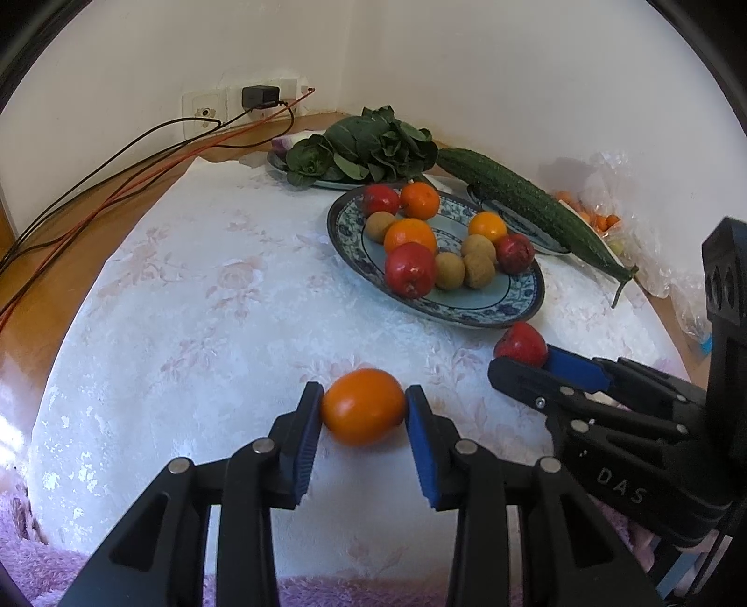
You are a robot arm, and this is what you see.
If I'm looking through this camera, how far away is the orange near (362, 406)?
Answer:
Looks like 10.1 cm.
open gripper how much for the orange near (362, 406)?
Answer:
Around 3.3 cm, I'd say.
